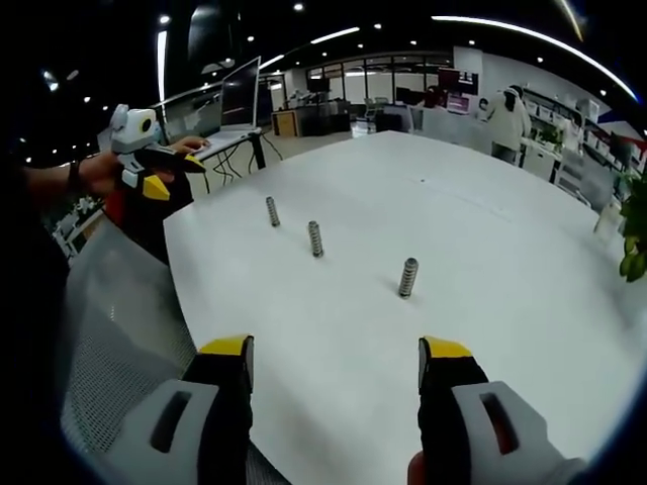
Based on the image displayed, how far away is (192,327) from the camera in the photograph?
234 millimetres

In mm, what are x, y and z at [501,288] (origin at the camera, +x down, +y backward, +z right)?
(60, -233, 246)

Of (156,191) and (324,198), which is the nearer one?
(156,191)

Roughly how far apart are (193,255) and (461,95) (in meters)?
3.585

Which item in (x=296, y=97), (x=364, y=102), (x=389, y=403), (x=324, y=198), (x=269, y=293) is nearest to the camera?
(x=389, y=403)

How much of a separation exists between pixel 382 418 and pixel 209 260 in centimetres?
35.4

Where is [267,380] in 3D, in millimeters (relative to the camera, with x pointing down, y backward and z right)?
(138, -184, -67)

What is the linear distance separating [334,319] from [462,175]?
0.586 metres

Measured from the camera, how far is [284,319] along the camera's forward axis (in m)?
0.242

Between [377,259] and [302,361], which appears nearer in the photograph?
[302,361]

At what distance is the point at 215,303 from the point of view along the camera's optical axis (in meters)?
0.265

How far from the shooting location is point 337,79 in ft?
16.031

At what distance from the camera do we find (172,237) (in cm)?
41.6

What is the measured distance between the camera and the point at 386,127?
4135mm

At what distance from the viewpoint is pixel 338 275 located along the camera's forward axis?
290 mm

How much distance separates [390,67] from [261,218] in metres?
6.668

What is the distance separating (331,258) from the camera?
31.7 centimetres

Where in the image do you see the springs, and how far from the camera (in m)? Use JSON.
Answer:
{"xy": [314, 238], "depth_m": 0.300}

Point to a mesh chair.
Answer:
[110,333]
